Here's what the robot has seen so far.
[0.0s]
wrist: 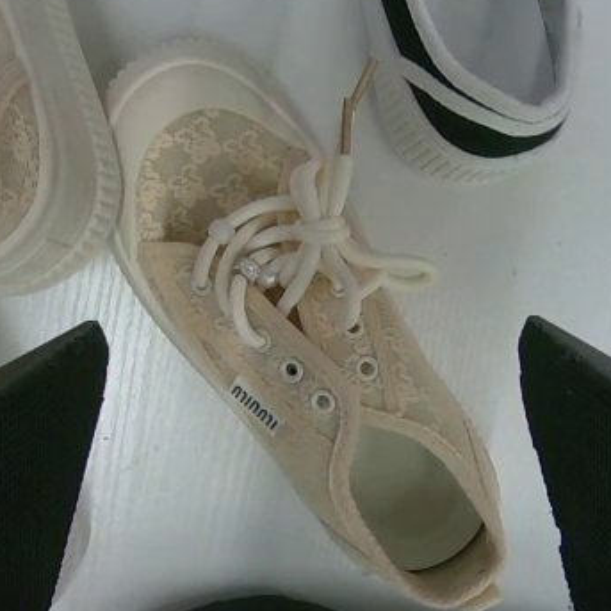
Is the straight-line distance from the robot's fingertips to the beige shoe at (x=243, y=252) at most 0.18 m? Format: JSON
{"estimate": true}
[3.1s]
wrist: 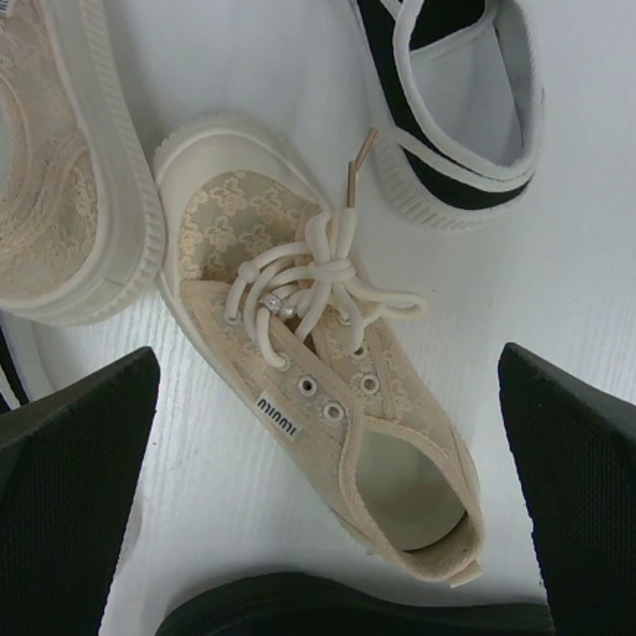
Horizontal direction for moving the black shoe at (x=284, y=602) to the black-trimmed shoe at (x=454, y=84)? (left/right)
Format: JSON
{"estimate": "right"}
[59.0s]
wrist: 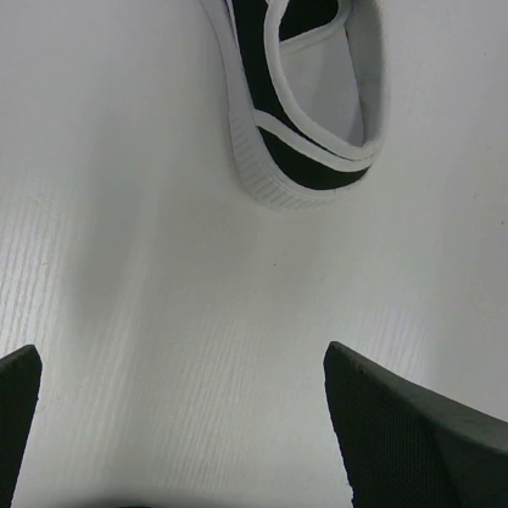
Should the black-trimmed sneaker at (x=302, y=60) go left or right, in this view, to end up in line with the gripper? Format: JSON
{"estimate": "left"}
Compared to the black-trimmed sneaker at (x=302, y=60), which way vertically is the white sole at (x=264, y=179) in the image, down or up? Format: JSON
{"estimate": "down"}
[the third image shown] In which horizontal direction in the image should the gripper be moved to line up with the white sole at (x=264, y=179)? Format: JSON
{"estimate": "right"}
